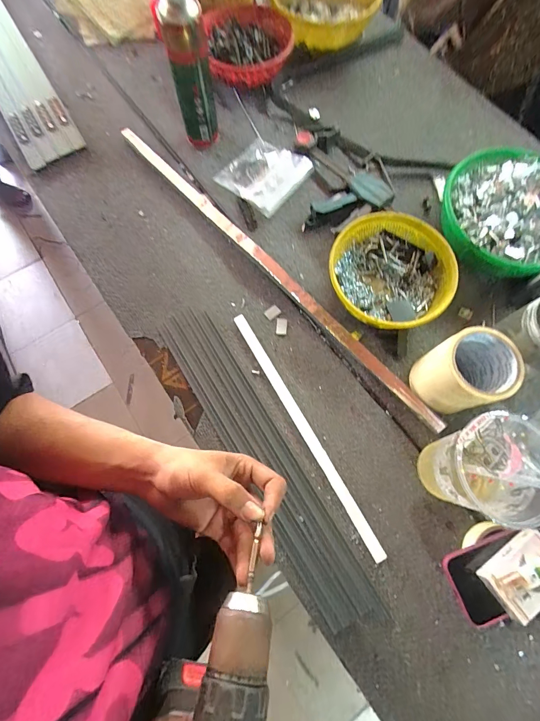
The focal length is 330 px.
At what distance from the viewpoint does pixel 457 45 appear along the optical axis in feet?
2.58

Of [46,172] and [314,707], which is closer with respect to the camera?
[46,172]

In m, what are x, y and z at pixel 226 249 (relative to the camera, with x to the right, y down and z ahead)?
(-0.076, -0.194, 0.582)

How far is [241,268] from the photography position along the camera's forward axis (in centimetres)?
57.0

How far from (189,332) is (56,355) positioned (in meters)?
1.42

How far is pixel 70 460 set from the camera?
1.141 feet

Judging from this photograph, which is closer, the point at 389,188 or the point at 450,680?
the point at 450,680

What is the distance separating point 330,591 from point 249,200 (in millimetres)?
622

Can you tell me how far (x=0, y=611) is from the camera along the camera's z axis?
0.19m

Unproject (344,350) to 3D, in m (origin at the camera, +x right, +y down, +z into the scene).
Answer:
(0.117, -0.015, 0.526)

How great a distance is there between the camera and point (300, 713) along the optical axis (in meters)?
1.18

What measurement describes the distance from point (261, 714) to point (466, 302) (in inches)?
22.57

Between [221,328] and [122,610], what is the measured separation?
379 millimetres

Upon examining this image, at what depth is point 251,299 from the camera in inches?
22.08

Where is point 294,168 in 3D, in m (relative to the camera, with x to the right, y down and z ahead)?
(0.043, -0.341, 0.593)

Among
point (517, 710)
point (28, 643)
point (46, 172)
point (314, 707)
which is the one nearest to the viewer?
point (28, 643)

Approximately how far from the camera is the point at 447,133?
2.177 ft

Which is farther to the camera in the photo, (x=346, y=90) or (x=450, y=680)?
(x=346, y=90)

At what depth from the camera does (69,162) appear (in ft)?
2.13

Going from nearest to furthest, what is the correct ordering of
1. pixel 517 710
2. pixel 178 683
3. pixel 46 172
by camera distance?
pixel 178 683 < pixel 517 710 < pixel 46 172

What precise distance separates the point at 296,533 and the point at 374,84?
82.9cm

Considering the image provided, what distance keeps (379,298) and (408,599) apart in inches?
16.71

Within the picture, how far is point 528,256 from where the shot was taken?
500 mm
